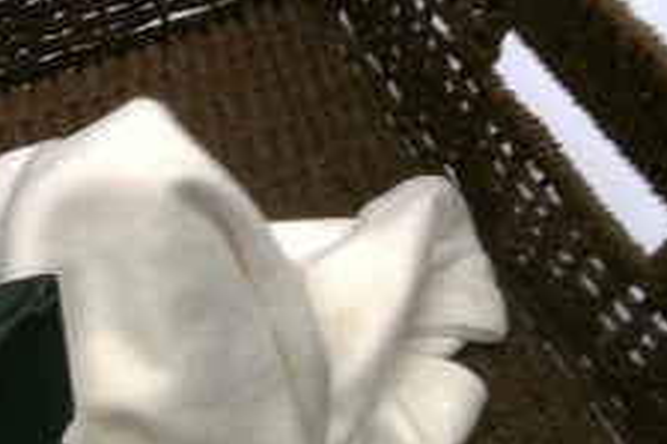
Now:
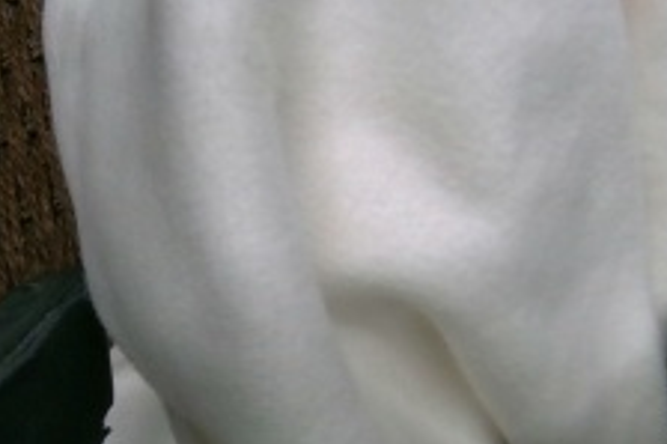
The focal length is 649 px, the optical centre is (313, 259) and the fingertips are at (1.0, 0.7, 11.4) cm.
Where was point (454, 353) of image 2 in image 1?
[160, 438]
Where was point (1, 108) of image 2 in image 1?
out of view
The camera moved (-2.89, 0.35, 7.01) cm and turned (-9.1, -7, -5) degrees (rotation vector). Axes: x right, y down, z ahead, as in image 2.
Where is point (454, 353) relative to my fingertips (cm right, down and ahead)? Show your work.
In image 1: (160, 438)
Lens distortion: small
Corrected for the turn = (160, 438) rotated by (9.1, 7, 5) degrees = (235, 318)
Parallax in x = 235 - 454 = -219 px
Pixels from centre = 235 - 313 = -78 px
Depth = (focal length × move right - pixels from centre × move ahead) / parallax = (649 × (-2.89) - (-78) × 7.01) / (-219) = (-1875.61 - (-546.78)) / (-219) = -1328.83 / (-219) = 6.1 cm
Right of the camera = (x - centre x) × depth / focal length = (454 - 313) × 6.1 / 649 = 1.3 cm
Down from the camera = (y - centre y) × depth / focal length = (353 - 259) × 6.1 / 649 = 0.9 cm
Offset = (right, down, depth) - fingertips = (1.3, 0.9, 6.1) - (1.0, 0.7, 11.4) = (0.3, 0.2, -5.3) cm
Between the fingers? no
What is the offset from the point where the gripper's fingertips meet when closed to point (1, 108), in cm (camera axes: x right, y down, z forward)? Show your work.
In image 1: out of view, so can't triangulate
Estimated depth ≈ 18.4 cm
Right of the camera = (x - centre x) × depth / focal length = (1 - 313) × 18.4 / 649 = -8.8 cm
Down from the camera = (y - centre y) × depth / focal length = (108 - 259) × 18.4 / 649 = -4.3 cm
Offset = (right, down, depth) - fingertips = (-8.8, -4.3, 18.4) - (1.0, 0.7, 11.4) = (-9.8, -5.0, 7.0) cm
Between the fingers? no
